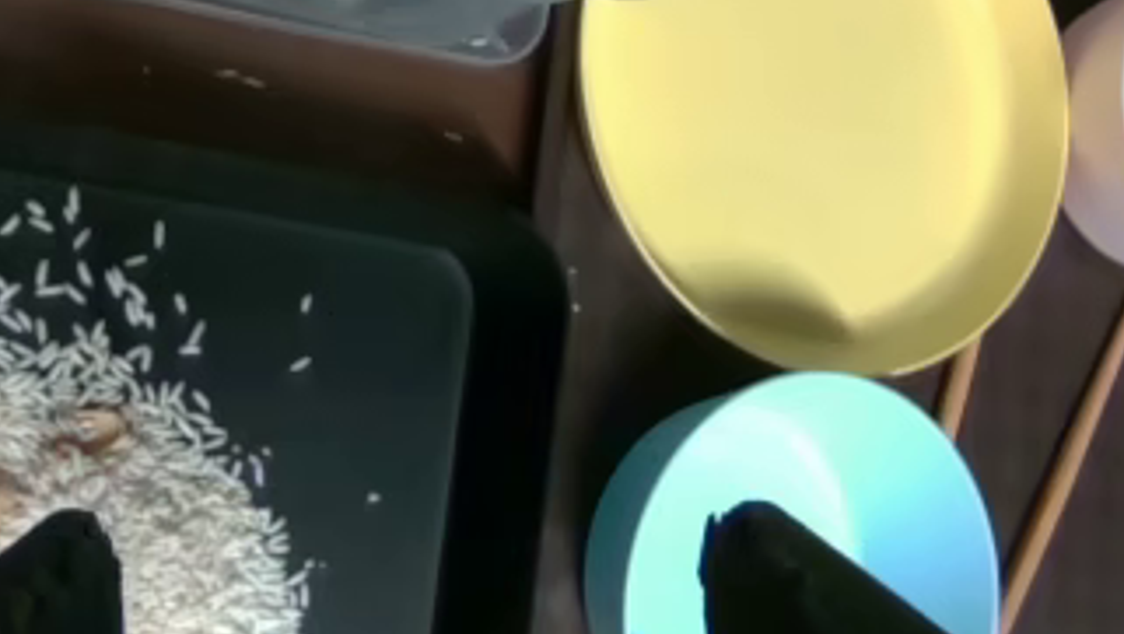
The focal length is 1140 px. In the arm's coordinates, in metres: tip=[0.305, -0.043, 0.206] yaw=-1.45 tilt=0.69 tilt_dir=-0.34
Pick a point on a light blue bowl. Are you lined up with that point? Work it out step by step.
Light blue bowl: pixel (817, 443)
Going straight down, the gripper lands at: (113, 407)
Error right in the image ≈ 0.199 m
Error up in the image ≈ -0.011 m
Image right, in the arm's axes = (cos(yaw), sin(yaw)) = (cos(-1.45), sin(-1.45)) = (0.121, -0.993)
Image up, in the arm's axes = (-sin(yaw), cos(yaw)) = (0.993, 0.121)
Move = error right × image right + error up × image up = 0.199 × (0.121, -0.993) + (-0.011) × (0.993, 0.121) = (0.013, -0.199) m
Target = tip + move = (0.305, -0.043) + (0.013, -0.199) = (0.318, -0.242) m
Distance to move = √(0.013² + (-0.199)²) = 0.199 m
Lined up (within 0.02 m)? 0.199 ≥ 0.02, so no
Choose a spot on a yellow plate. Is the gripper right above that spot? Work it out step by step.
Yellow plate: pixel (824, 85)
Going straight down, the gripper lands at: (113, 407)
Error right in the image ≈ 0.222 m
Error up in the image ≈ 0.101 m
Image right, in the arm's axes = (cos(yaw), sin(yaw)) = (cos(-1.45), sin(-1.45)) = (0.121, -0.993)
Image up, in the arm's axes = (-sin(yaw), cos(yaw)) = (0.993, 0.121)
Move = error right × image right + error up × image up = 0.222 × (0.121, -0.993) + 0.101 × (0.993, 0.121) = (0.127, -0.208) m
Target = tip + move = (0.305, -0.043) + (0.127, -0.208) = (0.432, -0.251) m
Distance to move = √(0.127² + (-0.208)²) = 0.244 m
Lined up (within 0.02 m)? 0.244 ≥ 0.02, so no
